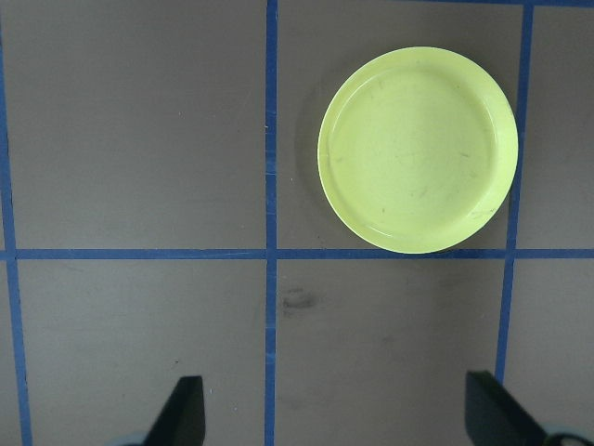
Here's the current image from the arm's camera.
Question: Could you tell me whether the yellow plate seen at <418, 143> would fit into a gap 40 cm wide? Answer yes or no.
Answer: yes

